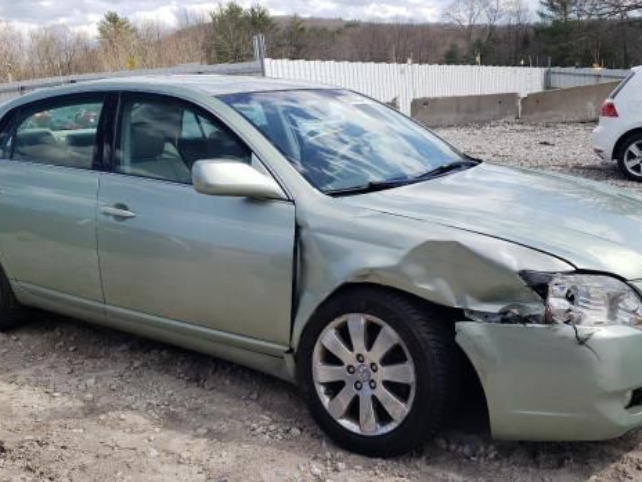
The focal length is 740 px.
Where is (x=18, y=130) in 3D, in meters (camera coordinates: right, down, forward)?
(-1.88, -0.68, 4.62)

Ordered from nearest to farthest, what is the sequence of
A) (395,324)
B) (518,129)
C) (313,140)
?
1. (395,324)
2. (313,140)
3. (518,129)

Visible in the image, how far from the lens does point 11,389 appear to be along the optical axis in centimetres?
404

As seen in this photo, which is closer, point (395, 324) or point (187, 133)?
point (395, 324)

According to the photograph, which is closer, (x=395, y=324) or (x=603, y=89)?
(x=395, y=324)

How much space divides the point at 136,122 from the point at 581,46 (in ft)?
179

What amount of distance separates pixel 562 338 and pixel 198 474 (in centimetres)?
159

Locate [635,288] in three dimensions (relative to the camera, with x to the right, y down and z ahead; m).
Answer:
(1.20, 0.18, 2.82)

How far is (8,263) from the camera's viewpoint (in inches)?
179

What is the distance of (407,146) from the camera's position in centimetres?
409

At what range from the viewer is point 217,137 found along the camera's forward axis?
3657 mm

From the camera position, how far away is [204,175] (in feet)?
10.8

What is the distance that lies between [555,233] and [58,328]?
11.1 ft

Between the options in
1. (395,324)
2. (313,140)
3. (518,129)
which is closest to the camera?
(395,324)

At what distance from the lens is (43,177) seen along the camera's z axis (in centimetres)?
431

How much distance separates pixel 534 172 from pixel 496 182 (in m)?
0.48

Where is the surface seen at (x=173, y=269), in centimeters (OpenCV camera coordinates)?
(-73, 14, 365)

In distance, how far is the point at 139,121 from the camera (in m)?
3.98

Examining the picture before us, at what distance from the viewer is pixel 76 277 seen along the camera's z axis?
415 cm

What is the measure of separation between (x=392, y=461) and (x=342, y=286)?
774mm

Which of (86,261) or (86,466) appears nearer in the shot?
(86,466)

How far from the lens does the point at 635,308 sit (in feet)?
9.21

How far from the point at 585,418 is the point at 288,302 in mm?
1320
